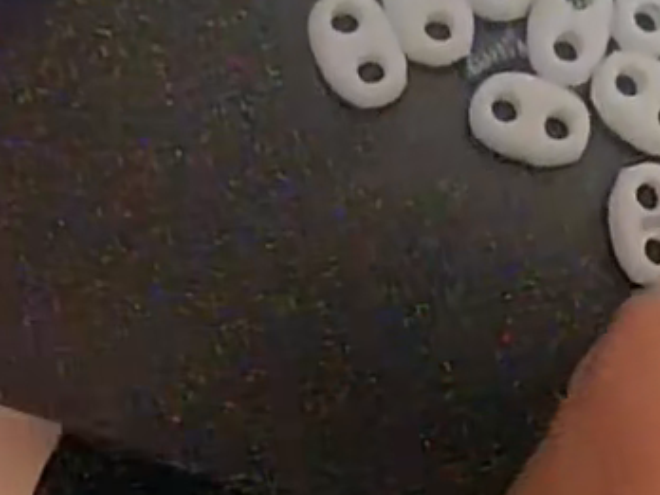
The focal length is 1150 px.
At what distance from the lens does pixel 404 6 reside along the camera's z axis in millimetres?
214

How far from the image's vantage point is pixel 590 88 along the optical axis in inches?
8.44

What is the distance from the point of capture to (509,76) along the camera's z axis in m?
0.214

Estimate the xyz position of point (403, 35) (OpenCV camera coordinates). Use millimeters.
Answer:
(14, -39, 214)

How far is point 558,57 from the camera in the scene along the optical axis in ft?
0.701

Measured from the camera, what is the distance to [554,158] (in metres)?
0.212

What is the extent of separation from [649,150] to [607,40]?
0.073ft

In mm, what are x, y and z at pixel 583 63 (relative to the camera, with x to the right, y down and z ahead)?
(47, -34, 214)

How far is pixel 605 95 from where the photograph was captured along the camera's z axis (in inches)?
8.42

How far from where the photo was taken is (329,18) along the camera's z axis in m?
0.214

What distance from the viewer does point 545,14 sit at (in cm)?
21.4

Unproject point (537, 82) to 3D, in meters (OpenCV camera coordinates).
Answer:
(0.039, -0.031, 0.213)

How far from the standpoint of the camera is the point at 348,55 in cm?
21.3

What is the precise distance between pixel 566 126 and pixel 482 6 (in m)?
0.027
